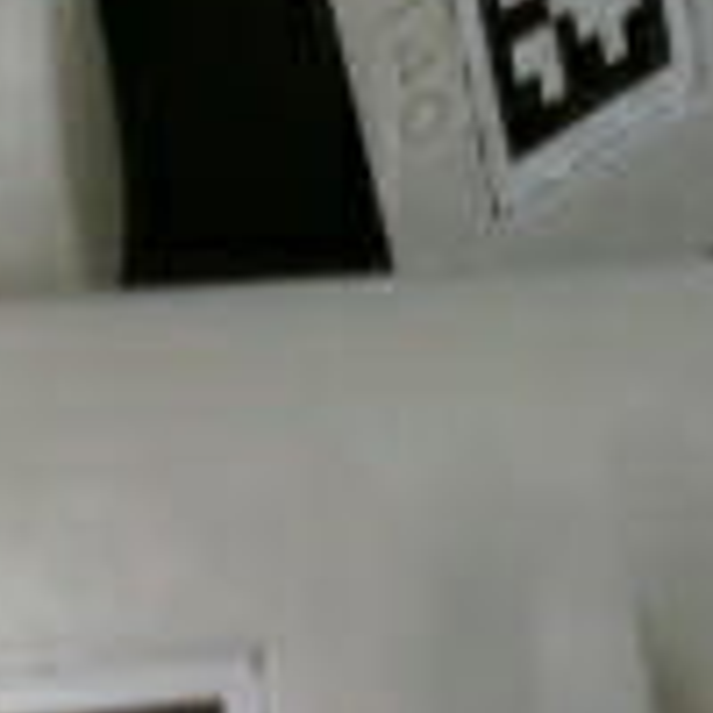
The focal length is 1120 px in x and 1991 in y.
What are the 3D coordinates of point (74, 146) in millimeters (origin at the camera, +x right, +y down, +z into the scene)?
(-26, -11, 109)

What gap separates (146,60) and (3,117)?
3.7 cm

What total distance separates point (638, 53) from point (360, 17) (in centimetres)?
3.1

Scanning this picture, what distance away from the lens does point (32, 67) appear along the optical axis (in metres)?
0.10

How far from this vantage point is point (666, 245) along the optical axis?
0.13m

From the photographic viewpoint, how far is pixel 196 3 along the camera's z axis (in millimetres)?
139

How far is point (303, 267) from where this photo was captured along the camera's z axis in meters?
0.14

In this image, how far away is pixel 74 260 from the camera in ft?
0.35

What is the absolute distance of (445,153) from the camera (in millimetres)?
128

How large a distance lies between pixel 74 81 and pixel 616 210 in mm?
59

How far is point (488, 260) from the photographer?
0.429 feet

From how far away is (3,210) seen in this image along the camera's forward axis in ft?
0.34

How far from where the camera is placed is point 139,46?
0.14 meters

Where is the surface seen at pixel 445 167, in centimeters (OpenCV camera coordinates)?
(1.0, -1.2, 12.9)

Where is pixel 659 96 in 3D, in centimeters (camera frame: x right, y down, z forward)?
(3.5, -1.7, 12.6)
